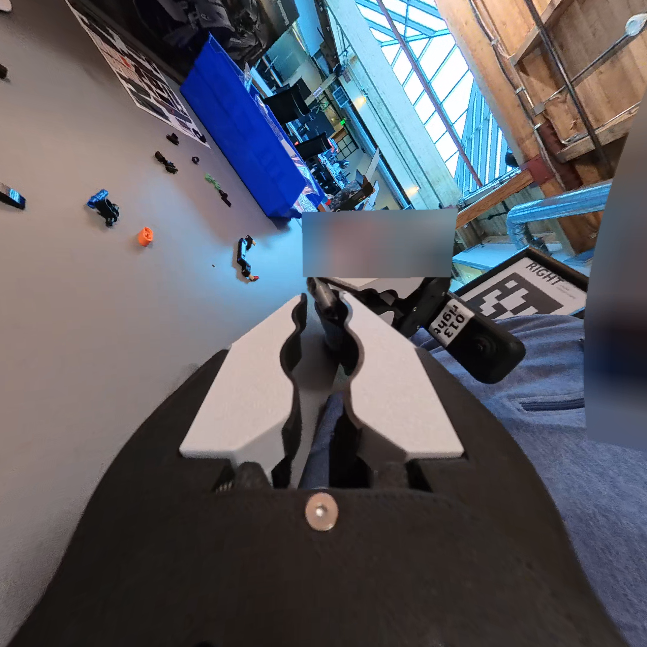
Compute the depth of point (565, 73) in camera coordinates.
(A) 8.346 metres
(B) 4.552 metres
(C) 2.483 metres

(C)

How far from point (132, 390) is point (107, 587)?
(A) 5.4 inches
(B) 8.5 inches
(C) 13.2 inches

(A)

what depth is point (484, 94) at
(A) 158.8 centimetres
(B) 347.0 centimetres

(B)

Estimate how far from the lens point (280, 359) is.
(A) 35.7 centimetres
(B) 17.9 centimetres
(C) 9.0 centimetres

(C)

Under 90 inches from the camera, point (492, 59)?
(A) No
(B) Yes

(A)

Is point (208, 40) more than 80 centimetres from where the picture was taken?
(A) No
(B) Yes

(A)

